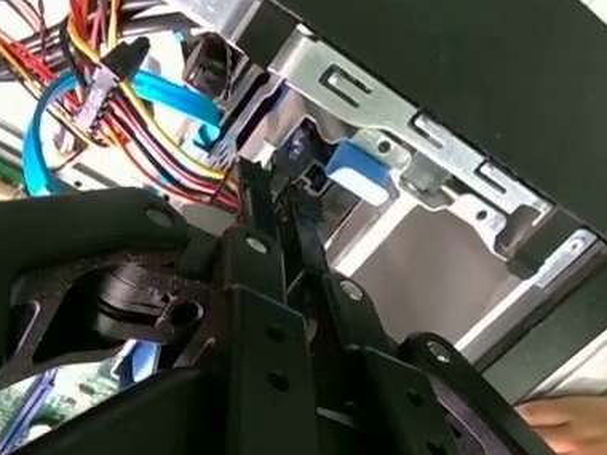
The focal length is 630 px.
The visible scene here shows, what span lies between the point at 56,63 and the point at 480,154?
0.155 m

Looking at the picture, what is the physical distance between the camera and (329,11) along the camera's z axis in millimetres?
134

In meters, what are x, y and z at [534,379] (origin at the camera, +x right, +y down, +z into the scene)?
(0.068, 0.045, 0.194)

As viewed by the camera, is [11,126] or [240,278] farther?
[11,126]

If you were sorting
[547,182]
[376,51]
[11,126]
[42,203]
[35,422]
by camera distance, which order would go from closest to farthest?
[42,203], [376,51], [547,182], [11,126], [35,422]

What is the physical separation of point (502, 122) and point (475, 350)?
75 mm

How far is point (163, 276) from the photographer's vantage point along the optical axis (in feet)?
0.345

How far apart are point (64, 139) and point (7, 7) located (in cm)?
6.2

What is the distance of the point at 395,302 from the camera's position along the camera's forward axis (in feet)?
0.871

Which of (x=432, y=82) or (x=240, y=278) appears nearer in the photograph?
(x=240, y=278)

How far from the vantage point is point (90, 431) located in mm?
68

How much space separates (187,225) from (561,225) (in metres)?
0.105

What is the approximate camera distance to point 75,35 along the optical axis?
0.223m

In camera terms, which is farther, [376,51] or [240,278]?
[376,51]

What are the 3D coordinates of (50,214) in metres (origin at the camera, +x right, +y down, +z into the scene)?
(-0.038, -0.002, 0.092)

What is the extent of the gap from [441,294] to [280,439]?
0.167 meters

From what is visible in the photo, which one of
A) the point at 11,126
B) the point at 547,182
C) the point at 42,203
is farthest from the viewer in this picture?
the point at 11,126

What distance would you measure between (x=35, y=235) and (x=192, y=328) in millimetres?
36

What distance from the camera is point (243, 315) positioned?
0.092 meters

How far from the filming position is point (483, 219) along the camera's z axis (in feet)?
0.599

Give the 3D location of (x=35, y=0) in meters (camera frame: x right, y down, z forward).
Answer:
(-0.120, -0.102, 0.274)

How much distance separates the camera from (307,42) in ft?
0.463

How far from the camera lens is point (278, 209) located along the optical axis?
0.153 m
